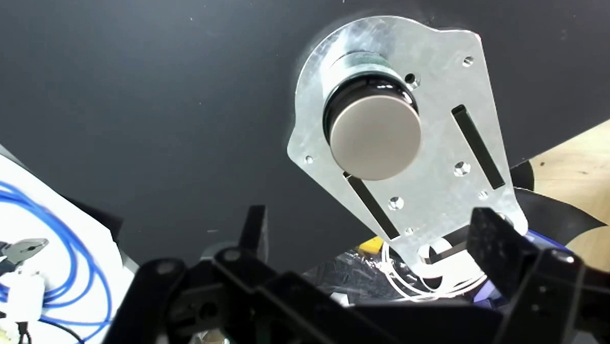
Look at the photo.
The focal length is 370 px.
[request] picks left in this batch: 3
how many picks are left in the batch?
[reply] 3 picks
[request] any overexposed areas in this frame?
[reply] yes, lower left is blown out
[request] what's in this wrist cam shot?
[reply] A silver metal plate with slots and holes and a round grey-topped cylinder on it, against a dark surface, with black gripper parts along the bottom and some blue and white cables around the edges.
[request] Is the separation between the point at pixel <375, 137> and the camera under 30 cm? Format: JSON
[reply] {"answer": true}
